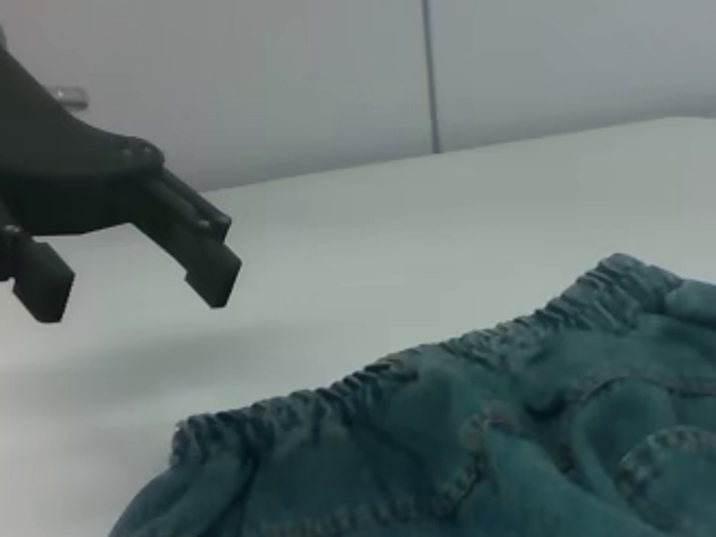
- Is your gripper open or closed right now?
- It's open.
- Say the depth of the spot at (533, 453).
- approximately 20.7 inches
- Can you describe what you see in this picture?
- A dark gripper reaches in from the left over a white surface, with a blue-green denim garment lying in the foreground and a pale wall behind.
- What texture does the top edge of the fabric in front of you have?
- It is gathered into many small ruffled creases.
